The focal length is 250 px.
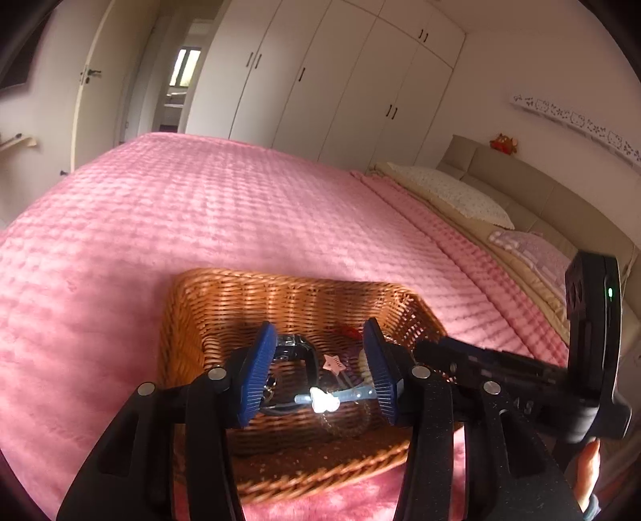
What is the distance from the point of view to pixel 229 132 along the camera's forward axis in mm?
1582

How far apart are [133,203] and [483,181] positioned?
1790 millimetres

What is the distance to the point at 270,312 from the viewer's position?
0.245 metres

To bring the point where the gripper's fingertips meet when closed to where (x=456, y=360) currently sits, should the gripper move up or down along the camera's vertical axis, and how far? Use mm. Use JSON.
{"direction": "down", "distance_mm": 26}

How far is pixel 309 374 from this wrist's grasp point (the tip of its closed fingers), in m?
0.079

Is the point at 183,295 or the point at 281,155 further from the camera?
the point at 281,155

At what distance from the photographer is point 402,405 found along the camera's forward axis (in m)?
0.063

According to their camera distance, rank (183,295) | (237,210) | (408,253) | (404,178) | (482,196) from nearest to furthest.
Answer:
(183,295), (237,210), (408,253), (482,196), (404,178)

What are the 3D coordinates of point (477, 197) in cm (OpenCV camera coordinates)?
(75.8, -32.5, 98.6)

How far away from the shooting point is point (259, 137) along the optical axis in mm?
1684

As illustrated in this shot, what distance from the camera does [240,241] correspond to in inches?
14.61

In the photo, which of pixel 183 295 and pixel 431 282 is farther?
pixel 431 282

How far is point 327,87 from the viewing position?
1.565 metres

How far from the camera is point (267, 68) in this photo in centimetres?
134.5

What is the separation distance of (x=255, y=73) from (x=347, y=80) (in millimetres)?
722

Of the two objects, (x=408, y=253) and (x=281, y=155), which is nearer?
(x=408, y=253)

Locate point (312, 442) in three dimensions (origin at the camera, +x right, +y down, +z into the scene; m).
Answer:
(-0.006, 0.141, 0.160)

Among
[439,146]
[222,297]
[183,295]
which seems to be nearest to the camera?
[183,295]

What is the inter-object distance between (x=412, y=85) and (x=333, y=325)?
2.343 meters

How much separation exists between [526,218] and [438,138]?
4.255 feet

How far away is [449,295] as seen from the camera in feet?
1.620

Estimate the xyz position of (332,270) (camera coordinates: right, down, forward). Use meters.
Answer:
(0.020, 0.009, 0.398)

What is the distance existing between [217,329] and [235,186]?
42.7 centimetres

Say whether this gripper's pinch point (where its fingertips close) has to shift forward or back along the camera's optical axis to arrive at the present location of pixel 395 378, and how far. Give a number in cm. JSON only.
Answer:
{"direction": "back", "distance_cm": 5.7}

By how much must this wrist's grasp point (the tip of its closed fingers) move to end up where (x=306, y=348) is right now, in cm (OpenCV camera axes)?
(-1.1, 3.2, 6.2)

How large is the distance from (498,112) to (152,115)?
402.3 cm

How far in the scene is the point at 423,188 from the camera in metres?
1.137
